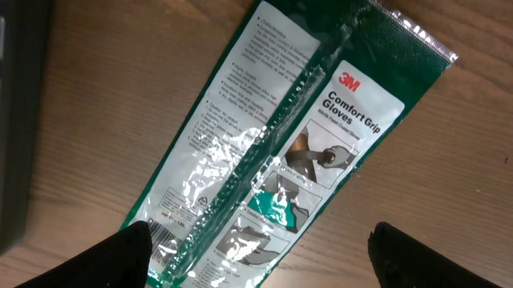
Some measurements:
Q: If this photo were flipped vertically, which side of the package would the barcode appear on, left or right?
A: left
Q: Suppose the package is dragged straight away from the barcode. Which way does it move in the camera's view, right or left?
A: right
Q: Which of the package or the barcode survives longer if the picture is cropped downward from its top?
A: the barcode
